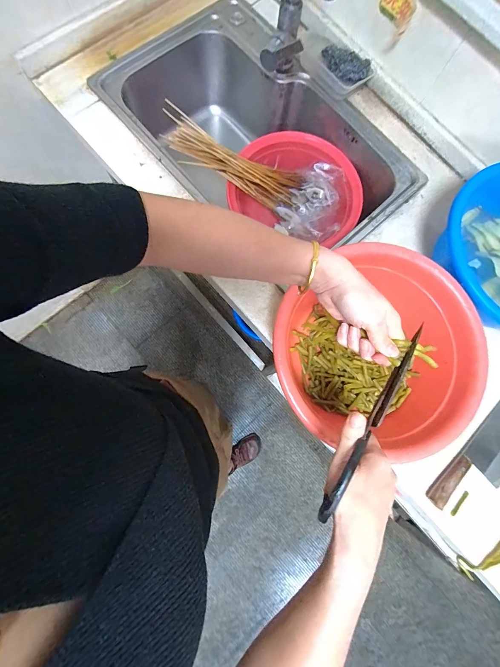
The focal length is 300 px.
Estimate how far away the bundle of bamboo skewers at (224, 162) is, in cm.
68.3
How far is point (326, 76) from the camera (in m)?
0.64
